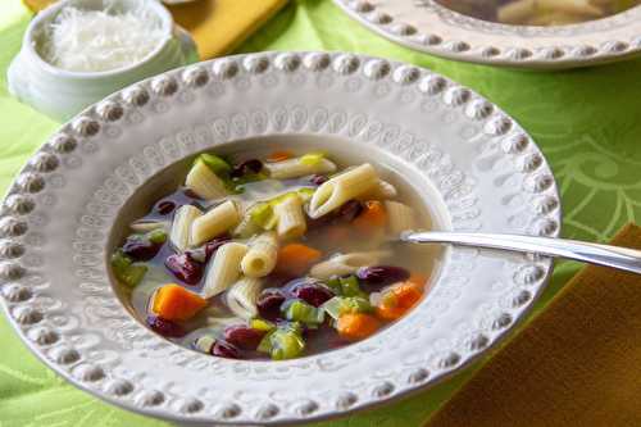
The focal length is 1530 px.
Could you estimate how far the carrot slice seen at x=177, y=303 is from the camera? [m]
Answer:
0.603 m
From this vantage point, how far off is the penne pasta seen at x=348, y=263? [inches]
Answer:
24.6 in
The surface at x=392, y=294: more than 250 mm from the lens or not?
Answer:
yes
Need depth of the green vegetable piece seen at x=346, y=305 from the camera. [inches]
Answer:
23.6 in
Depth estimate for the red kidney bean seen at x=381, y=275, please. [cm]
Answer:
61.6 cm
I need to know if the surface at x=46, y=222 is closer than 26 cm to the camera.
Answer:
no
